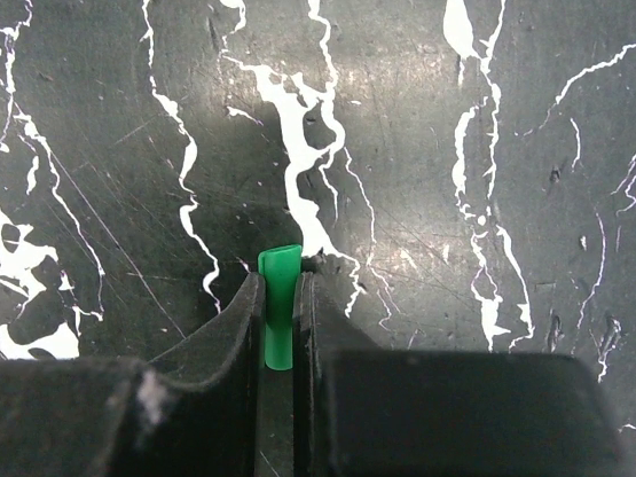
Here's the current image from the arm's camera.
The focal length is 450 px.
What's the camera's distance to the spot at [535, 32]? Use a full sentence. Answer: The range from the camera to the spot at [535, 32] is 0.138 metres.
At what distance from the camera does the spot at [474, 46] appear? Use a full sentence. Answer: The z-distance from the camera to the spot at [474, 46] is 0.138 metres.
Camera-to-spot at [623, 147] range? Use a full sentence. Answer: The spot at [623, 147] appears at a camera distance of 0.148 metres.
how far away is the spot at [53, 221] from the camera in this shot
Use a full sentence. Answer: The z-distance from the camera to the spot at [53, 221] is 0.144 metres.
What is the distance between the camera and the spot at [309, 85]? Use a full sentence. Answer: In this image, the depth of the spot at [309, 85] is roughly 0.138 metres.
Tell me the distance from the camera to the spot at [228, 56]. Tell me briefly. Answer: The spot at [228, 56] sits 0.135 metres from the camera.
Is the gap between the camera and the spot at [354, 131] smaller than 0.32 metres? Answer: Yes.
